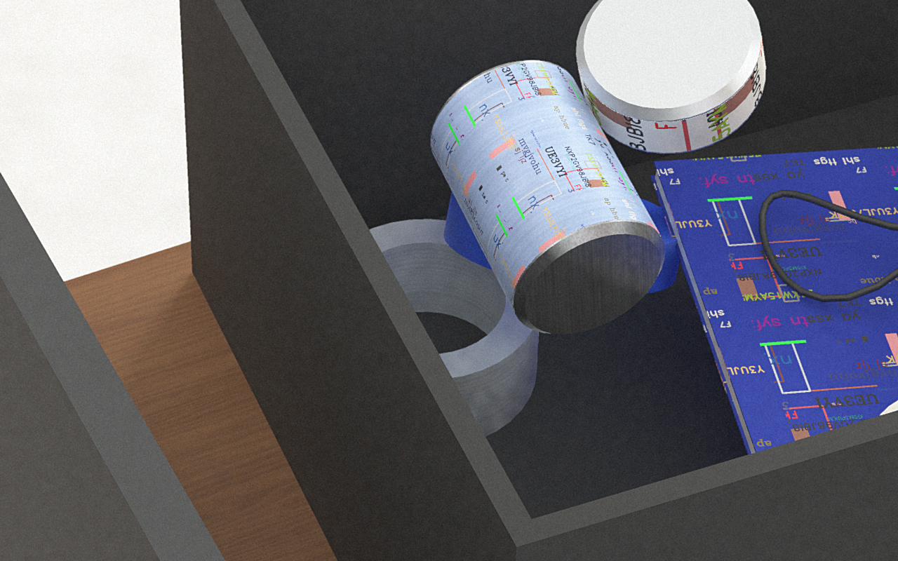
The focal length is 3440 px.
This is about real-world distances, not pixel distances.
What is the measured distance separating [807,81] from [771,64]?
0.030 metres

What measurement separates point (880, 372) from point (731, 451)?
101mm

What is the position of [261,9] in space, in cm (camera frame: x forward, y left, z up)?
(161.8, 8.8, 12.7)

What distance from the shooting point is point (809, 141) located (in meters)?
1.808

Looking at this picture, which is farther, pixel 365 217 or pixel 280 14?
pixel 365 217

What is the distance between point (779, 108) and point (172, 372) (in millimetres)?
358

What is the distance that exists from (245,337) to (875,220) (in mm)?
306

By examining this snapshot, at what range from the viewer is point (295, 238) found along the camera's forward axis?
151.9cm

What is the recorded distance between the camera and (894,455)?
1.374 meters

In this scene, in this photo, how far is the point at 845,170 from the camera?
1.675 m

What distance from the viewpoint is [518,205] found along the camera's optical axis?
1.531 meters

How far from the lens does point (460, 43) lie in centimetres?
168.4

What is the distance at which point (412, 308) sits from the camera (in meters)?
1.409

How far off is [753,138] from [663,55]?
0.249 m

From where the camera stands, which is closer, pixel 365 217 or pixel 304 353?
pixel 304 353

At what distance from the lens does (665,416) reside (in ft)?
5.464

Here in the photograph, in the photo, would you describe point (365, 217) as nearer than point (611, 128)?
No

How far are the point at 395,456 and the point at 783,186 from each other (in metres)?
0.303

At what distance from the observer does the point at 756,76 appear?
1.570 meters

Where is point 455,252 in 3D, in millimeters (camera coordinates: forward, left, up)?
(1680, -3, 14)

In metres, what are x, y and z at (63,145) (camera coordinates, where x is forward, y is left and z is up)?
(3.092, 0.346, 0.121)
